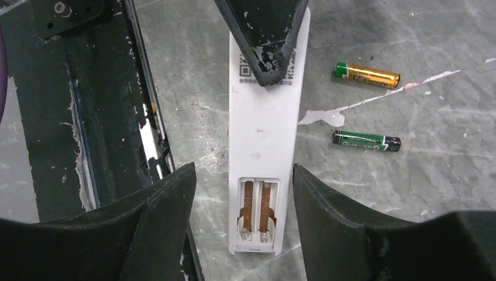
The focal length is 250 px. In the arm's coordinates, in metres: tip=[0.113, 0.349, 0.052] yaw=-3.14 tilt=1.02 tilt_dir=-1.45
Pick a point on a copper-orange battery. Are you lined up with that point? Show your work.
Copper-orange battery: at (381, 78)
Where the gripper would land if lowered vertically: (242, 171)
Offset right in the image ≈ 0.089 m
Offset up in the image ≈ 0.062 m
Image right, in the arm's axes = (cos(yaw), sin(yaw)) = (cos(-3.14), sin(-3.14)) = (-1.000, -0.002)
Image up, in the arm's axes = (-sin(yaw), cos(yaw)) = (0.002, -1.000)
Move = offset right × image right + offset up × image up = 0.089 × (-1.000, -0.002) + 0.062 × (0.002, -1.000) = (-0.089, -0.062) m
New position = tip + move = (0.113, 0.349) + (-0.089, -0.062) = (0.024, 0.287) m
Distance to move = √((-0.089)² + (-0.062)²) = 0.108 m
Lined up (within 0.02 m)? 0.108 ≥ 0.02, so no
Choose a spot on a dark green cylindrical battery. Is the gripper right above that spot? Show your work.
Dark green cylindrical battery: at (372, 141)
Where the gripper would land if lowered vertically: (242, 171)
Offset right in the image ≈ 0.081 m
Offset up in the image ≈ 0.019 m
Image right, in the arm's axes = (cos(yaw), sin(yaw)) = (cos(-3.14), sin(-3.14)) = (-1.000, -0.002)
Image up, in the arm's axes = (-sin(yaw), cos(yaw)) = (0.002, -1.000)
Move = offset right × image right + offset up × image up = 0.081 × (-1.000, -0.002) + 0.019 × (0.002, -1.000) = (-0.081, -0.019) m
New position = tip + move = (0.113, 0.349) + (-0.081, -0.019) = (0.032, 0.330) m
Distance to move = √((-0.081)² + (-0.019)²) = 0.083 m
Lined up (within 0.02 m)? 0.083 ≥ 0.02, so no
